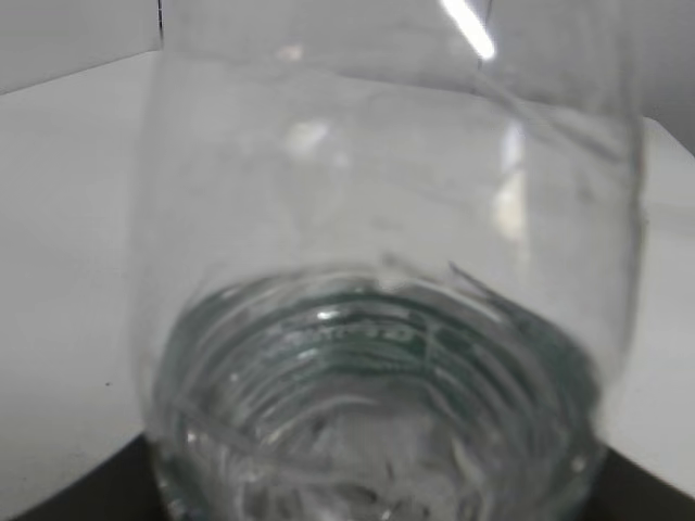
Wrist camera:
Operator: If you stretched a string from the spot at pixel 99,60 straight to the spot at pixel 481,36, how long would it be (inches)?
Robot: 16.2 in
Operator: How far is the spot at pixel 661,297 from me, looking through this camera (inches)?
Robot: 11.7 in
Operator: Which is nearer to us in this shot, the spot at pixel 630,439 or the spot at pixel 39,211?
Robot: The spot at pixel 630,439
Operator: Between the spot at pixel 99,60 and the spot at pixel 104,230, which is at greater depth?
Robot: The spot at pixel 99,60
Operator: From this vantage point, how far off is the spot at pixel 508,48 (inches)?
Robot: 23.7 in
